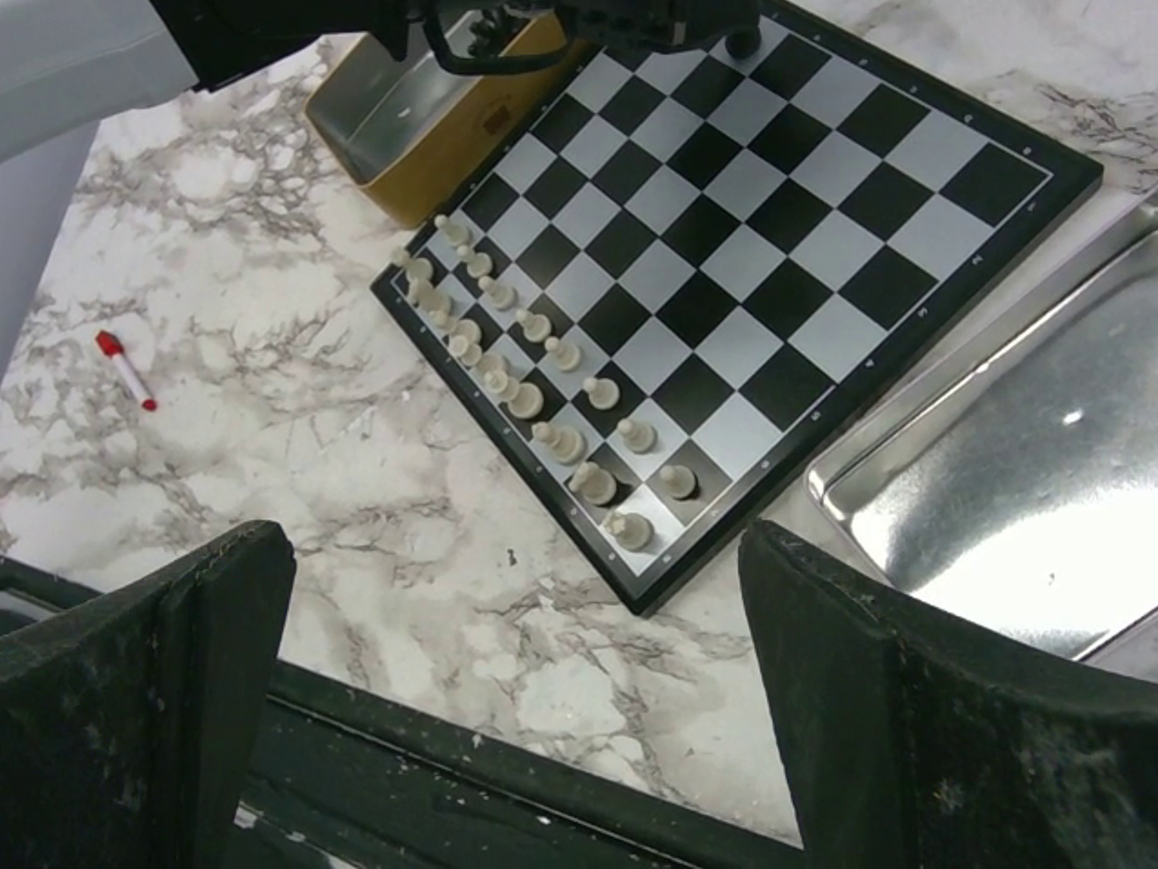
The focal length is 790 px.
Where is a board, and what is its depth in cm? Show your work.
Pixel: (751, 215)
Endpoints: (502, 450), (904, 64)
Apparent span = √((904 - 502)² + (450 - 64)²) = 557 px
Physical span ≈ 28.1 cm
Distance from the camera = focal length × physical span / apparent span = 790 × 28.1 / 557 = 39.9 cm
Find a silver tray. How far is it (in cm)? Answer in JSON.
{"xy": [1077, 464], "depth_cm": 31.7}
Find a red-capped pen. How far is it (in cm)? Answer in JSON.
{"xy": [108, 342], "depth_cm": 65.2}
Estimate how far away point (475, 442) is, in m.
0.46
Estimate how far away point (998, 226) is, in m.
0.34
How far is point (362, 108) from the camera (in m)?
0.57
